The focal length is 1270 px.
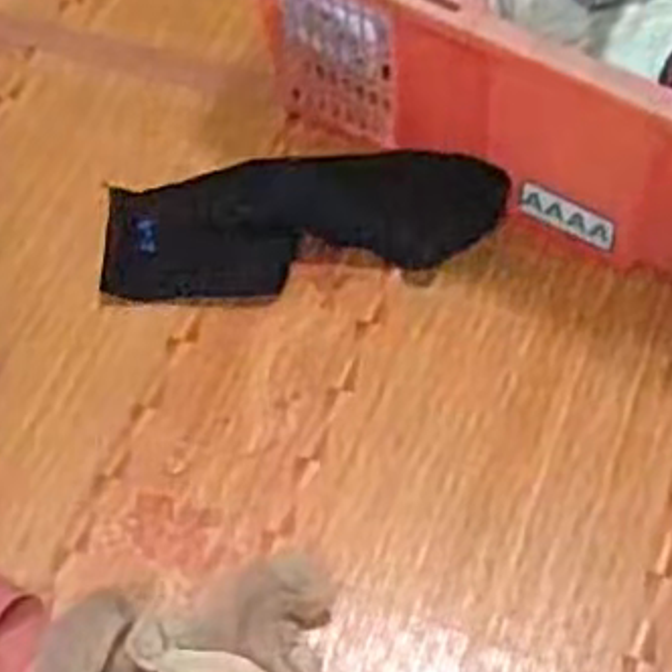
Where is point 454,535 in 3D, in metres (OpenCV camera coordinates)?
(0.063, 0.106, 0.673)

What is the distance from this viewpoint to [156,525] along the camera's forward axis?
2.220 ft

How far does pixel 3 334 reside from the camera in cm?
74.9

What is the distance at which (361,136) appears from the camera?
80.5cm

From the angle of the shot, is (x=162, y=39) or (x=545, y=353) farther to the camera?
(x=162, y=39)

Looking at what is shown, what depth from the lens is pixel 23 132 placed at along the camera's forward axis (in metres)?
0.84

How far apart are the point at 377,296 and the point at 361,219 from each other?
49mm

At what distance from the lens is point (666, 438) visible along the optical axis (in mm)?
699

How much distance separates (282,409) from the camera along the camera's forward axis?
0.72 m

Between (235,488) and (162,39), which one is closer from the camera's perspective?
(235,488)

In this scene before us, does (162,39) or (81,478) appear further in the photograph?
(162,39)

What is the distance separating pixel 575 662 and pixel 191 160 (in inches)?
15.80

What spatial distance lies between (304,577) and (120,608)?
0.10 m

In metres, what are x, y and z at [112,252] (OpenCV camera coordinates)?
(-0.137, -0.051, 0.779)

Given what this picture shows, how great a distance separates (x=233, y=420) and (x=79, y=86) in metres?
0.29

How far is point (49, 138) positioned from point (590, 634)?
0.47 metres

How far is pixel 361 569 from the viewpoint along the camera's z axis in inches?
26.01

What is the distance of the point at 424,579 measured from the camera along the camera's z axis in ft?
2.16

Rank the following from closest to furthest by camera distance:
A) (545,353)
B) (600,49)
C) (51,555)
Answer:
1. (51,555)
2. (545,353)
3. (600,49)

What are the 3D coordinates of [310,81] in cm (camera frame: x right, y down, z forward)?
(-1.6, -15.5, 80.2)

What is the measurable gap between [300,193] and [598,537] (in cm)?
27.2

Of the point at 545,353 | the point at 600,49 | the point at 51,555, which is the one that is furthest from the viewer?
the point at 600,49

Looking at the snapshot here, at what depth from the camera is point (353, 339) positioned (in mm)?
744
